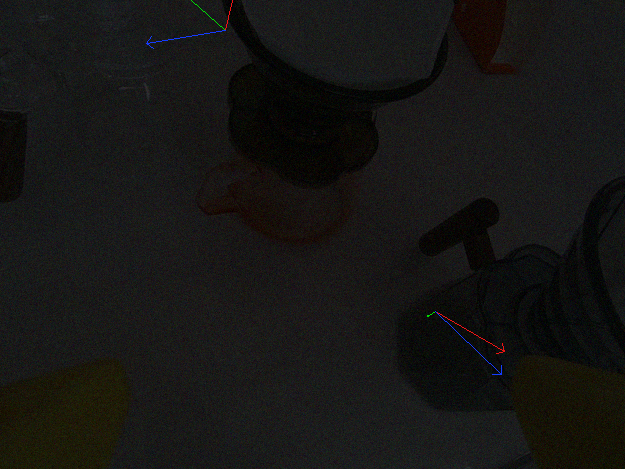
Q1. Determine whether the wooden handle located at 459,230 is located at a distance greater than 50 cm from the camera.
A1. no

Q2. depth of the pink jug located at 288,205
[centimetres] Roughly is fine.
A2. 31 cm

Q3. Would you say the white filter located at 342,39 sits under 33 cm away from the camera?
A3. yes

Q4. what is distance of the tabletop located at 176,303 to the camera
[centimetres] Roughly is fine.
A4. 26 cm

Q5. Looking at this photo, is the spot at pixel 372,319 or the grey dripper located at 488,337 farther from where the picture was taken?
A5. the spot at pixel 372,319

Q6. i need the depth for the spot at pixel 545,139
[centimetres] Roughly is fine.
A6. 43 cm

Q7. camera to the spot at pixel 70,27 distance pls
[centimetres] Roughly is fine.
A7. 19 cm

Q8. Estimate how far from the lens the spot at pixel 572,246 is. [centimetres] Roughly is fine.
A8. 15 cm

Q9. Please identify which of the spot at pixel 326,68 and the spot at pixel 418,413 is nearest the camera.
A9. the spot at pixel 326,68

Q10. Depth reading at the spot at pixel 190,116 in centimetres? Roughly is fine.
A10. 32 cm

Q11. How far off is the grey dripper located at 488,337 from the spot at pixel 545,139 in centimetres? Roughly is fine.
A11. 33 cm

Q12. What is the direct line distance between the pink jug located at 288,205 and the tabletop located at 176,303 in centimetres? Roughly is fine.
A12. 11 cm

